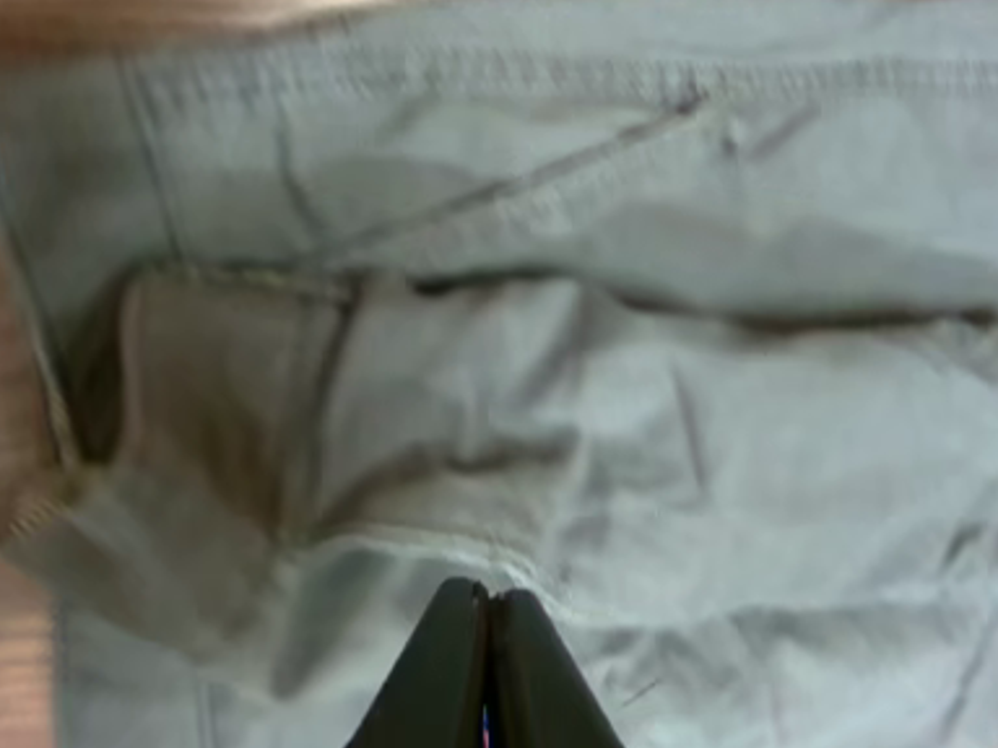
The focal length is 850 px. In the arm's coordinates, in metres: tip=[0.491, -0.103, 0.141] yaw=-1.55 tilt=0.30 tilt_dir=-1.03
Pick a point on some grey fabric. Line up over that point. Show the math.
Grey fabric: at (908, 536)
Where the gripper would land: (367, 330)
Error right in the picture ≈ 0.158 m
Error up in the picture ≈ -0.075 m
Picture right, in the arm's axes = (cos(yaw), sin(yaw)) = (cos(-1.55), sin(-1.55)) = (0.021, -1.000)
Picture up, in the arm's axes = (-sin(yaw), cos(yaw)) = (1.000, 0.021)
Move = error right · picture right + error up · picture up = 0.158 · (0.021, -1.000) + (-0.075) · (1.000, 0.021) = (-0.072, -0.160) m
New position = tip + move = (0.491, -0.103) + (-0.072, -0.160) = (0.419, -0.263) m
Length of the move = √((-0.072)² + (-0.160)²) = 0.175 m
Lined up to begin with (within 0.02 m)? 0.175 ≥ 0.02, so no
